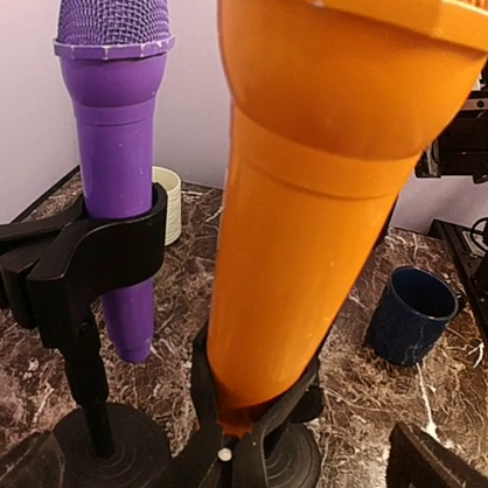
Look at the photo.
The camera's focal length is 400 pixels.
**Question:** Nudging the orange microphone at (354,61) so it sits further from the image's vertical centre line means moving it which way, left or right?
(1) left (2) right
**Answer:** (2) right

**Question:** Suppose the orange microphone at (354,61) and the purple microphone at (114,39) were aligned directly in front of the lens, one behind the other. Which would be hidden, the orange microphone at (354,61) or the purple microphone at (114,39)?
(1) the purple microphone (2) the orange microphone
**Answer:** (1) the purple microphone

**Question:** A vertical line sweeps across the photo from right to left. Which does it reach last, the orange microphone at (354,61) or the purple microphone at (114,39)?
(1) the orange microphone (2) the purple microphone
**Answer:** (2) the purple microphone

**Question:** With equal real widths, which would appear wider in the image: the purple microphone at (114,39) or the orange microphone at (354,61)?
(1) the purple microphone (2) the orange microphone
**Answer:** (2) the orange microphone

**Question:** Were the photo reflected across its vertical midline, where would the purple microphone at (114,39) end up, right or left?
(1) right (2) left
**Answer:** (1) right

